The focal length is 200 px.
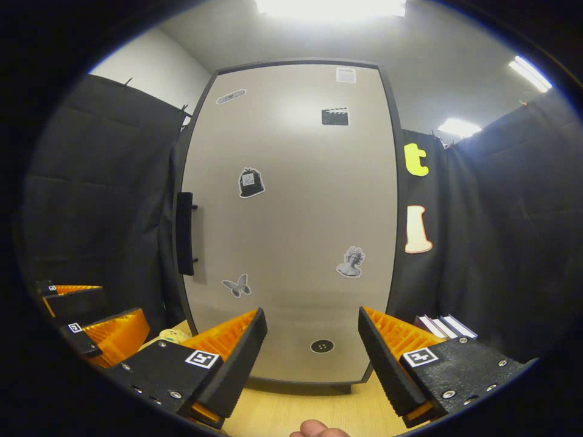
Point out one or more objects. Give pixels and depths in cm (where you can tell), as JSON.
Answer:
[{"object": "clapperboard", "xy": [335, 116], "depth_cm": 27.4}, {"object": "bust", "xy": [351, 262], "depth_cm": 27.0}, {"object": "small white label", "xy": [345, 75]}, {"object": "butterfly", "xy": [237, 285], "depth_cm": 29.9}]

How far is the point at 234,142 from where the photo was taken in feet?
1.00

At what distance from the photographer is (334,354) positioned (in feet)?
0.89

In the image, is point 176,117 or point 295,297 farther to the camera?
point 176,117

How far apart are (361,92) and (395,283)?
0.38 m

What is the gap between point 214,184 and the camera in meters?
0.31

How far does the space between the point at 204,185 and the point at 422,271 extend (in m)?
1.10

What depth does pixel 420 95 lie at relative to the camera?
1338 millimetres

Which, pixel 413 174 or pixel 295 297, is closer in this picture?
pixel 295 297

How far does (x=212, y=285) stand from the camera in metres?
0.31

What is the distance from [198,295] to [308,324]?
0.21m

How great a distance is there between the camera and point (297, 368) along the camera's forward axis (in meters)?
0.28

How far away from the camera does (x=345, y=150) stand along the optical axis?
0.27 meters

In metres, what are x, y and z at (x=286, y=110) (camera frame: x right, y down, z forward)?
(-0.014, -0.212, 0.288)

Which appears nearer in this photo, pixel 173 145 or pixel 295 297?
pixel 295 297

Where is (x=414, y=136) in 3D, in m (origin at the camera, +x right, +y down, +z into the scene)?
(0.851, -0.680, 1.058)

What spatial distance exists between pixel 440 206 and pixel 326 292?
38.83 inches

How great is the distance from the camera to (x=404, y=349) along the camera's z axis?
7.1cm
